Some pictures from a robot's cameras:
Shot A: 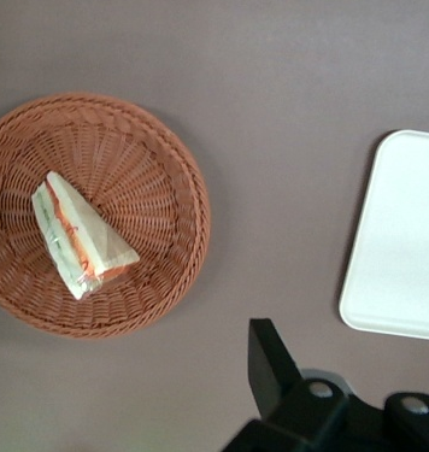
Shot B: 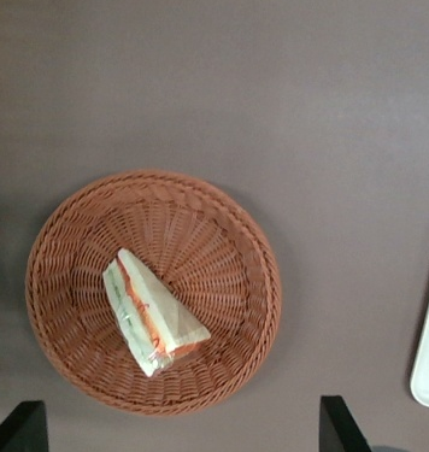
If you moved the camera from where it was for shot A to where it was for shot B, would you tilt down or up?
up
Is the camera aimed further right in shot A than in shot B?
yes
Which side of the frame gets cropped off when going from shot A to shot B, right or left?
right
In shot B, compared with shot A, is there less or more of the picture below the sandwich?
less
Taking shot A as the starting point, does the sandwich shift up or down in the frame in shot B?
down
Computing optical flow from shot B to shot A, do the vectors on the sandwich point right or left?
left
